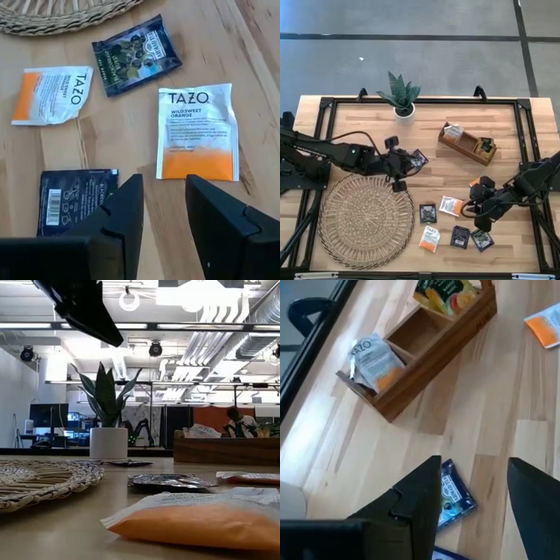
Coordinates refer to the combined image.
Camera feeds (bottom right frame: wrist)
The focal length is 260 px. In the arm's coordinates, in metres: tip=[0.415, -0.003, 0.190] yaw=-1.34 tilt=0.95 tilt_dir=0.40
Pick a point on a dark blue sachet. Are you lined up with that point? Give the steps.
Dark blue sachet: at (453, 494)
Spot straight below the gripper: (507, 541)
Error right in the picture ≈ -0.054 m
Error up in the picture ≈ 0.049 m
Picture right, in the arm's axes = (cos(yaw), sin(yaw)) = (cos(-1.34), sin(-1.34)) = (0.229, -0.973)
Picture up, in the arm's axes = (-sin(yaw), cos(yaw)) = (0.973, 0.229)
Move = error right · picture right + error up · picture up = -0.054 · (0.229, -0.973) + 0.049 · (0.973, 0.229) = (0.035, 0.064) m
Goal = tip + move = (0.415, -0.003) + (0.035, 0.064) = (0.450, 0.061) m
Distance to move = √(0.035² + 0.064²) = 0.073 m
Lined up (within 0.02 m)? 0.073 ≥ 0.02, so no
